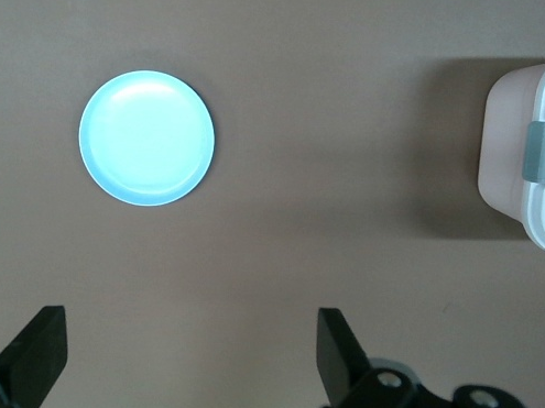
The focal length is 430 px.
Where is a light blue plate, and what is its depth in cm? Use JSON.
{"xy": [148, 138], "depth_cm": 59.8}
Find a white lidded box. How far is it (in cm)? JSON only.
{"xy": [534, 155], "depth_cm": 44.7}
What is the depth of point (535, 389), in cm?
66.0
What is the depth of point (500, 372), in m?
0.657
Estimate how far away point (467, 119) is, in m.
0.593
